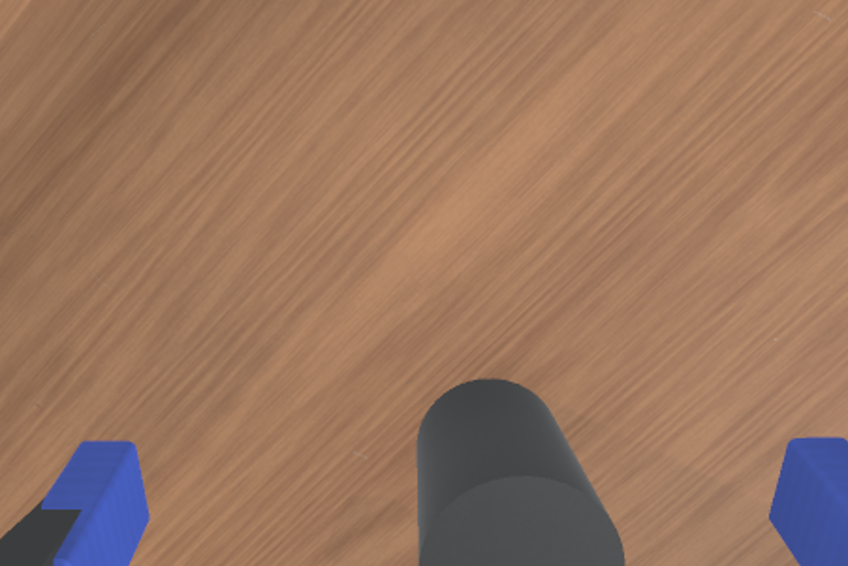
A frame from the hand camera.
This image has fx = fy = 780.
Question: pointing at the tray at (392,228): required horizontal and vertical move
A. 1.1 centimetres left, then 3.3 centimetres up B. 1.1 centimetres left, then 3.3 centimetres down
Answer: A

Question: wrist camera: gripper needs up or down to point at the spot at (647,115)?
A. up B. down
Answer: A

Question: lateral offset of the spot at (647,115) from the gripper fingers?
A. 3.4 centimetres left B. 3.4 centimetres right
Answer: B

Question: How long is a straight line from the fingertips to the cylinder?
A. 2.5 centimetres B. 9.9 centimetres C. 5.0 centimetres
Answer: A

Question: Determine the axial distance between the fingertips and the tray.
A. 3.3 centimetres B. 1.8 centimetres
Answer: A

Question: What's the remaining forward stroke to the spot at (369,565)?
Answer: 1.8 centimetres

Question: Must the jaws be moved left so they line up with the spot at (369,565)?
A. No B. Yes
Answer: B

